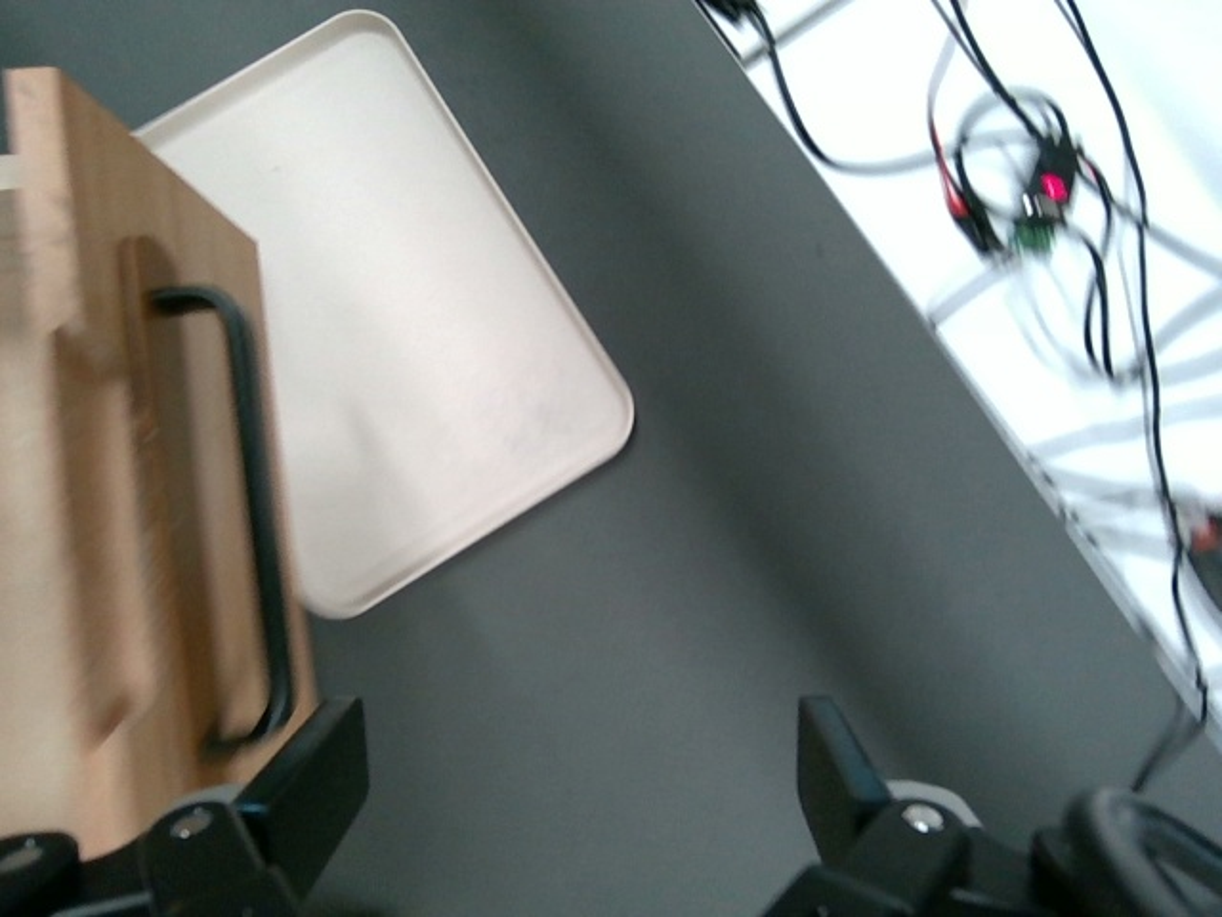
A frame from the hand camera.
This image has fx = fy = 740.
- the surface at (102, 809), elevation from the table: 29 cm
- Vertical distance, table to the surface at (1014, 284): 0 cm
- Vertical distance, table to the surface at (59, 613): 28 cm
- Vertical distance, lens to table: 52 cm
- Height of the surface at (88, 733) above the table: 28 cm
